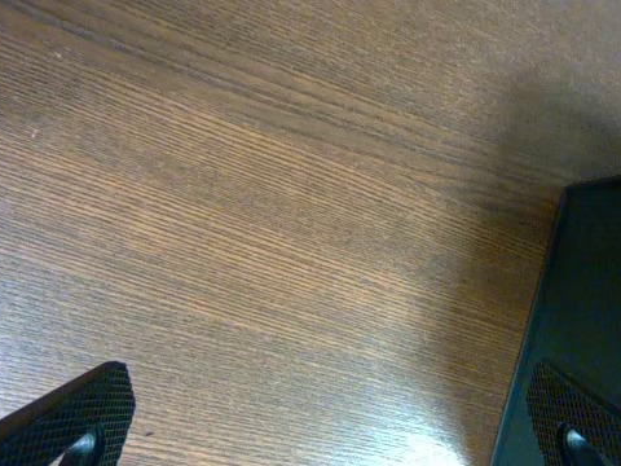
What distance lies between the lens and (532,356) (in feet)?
0.756

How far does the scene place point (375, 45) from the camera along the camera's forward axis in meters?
0.228

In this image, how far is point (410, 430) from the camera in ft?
0.739

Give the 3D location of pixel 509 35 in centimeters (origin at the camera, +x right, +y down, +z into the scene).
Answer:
(11.9, -11.8, 24.3)

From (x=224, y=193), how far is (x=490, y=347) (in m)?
0.171

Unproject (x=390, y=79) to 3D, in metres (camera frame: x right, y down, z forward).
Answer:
(0.044, -0.084, 0.229)

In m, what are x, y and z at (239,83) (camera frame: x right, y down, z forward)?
(-0.035, -0.076, 0.215)

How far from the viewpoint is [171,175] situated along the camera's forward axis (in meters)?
0.207

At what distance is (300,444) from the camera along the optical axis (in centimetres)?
21.5

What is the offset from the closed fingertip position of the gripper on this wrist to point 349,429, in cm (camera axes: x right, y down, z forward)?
(1.7, 6.9, 12.4)

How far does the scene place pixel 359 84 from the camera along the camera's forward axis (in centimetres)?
22.6

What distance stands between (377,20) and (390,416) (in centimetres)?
21.6

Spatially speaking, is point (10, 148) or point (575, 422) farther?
point (10, 148)

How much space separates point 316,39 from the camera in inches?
8.75

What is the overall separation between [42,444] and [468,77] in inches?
9.80

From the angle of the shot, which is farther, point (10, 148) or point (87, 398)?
point (10, 148)

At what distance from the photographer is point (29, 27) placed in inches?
7.81

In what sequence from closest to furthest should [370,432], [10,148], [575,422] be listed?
[575,422], [10,148], [370,432]

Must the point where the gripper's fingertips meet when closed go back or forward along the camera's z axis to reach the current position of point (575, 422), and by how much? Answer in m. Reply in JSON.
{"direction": "back", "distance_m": 0.019}

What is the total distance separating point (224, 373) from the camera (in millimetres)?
209

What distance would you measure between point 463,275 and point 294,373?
108mm

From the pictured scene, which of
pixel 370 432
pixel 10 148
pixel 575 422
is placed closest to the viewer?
pixel 575 422

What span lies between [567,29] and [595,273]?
0.156 meters

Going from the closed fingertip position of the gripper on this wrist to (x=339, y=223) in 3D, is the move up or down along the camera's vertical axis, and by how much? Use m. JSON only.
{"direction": "up", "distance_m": 0.039}

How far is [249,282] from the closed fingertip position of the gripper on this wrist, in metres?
0.123

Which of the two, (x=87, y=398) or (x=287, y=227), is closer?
(x=87, y=398)

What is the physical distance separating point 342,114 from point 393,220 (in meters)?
0.063
